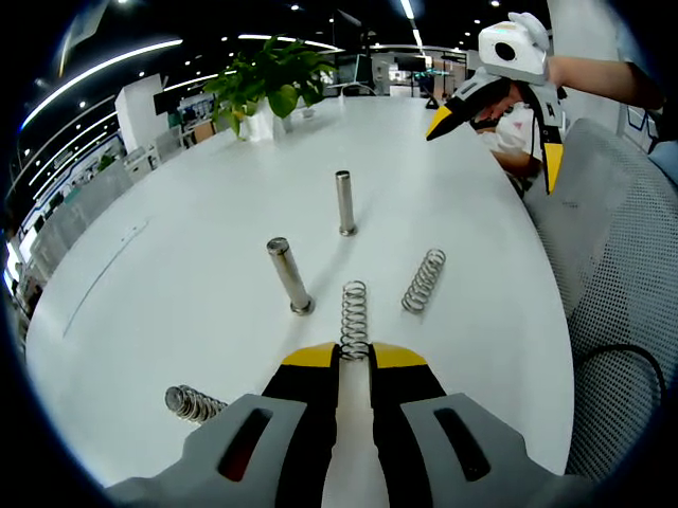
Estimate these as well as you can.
What distance separates the surface at (391, 254) from the spring at (355, 315)?
Around 64 millimetres, point to point.
From this vantage point, how far off is the table at (192, 243)?
220 millimetres from the camera.
camera to the spring at (355, 315) distance pls
I'd estimate 143 millimetres.
Not the pixel distance, the real one: how far is the surface at (311, 148) from the surface at (489, 341)?
Around 440 millimetres.
In this picture, how far from the camera is the surface at (217, 214)?
264 millimetres from the camera.
Find the distance between the surface at (473, 292) and the camera.
About 146 millimetres.
